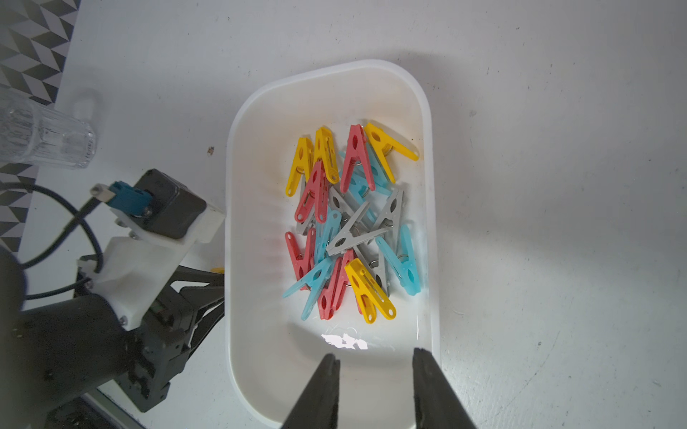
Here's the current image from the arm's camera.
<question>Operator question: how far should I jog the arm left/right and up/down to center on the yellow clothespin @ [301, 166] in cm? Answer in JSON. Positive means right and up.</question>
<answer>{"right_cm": -5.0, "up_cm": 2.8}</answer>
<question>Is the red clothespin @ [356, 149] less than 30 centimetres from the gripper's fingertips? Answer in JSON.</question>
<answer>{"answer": true}</answer>
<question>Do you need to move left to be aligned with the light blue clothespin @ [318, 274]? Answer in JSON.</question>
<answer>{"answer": true}</answer>
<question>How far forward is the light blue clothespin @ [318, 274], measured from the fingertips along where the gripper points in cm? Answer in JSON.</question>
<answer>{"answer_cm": 11.0}</answer>
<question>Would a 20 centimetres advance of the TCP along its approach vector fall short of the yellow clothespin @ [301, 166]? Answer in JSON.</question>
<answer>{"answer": false}</answer>
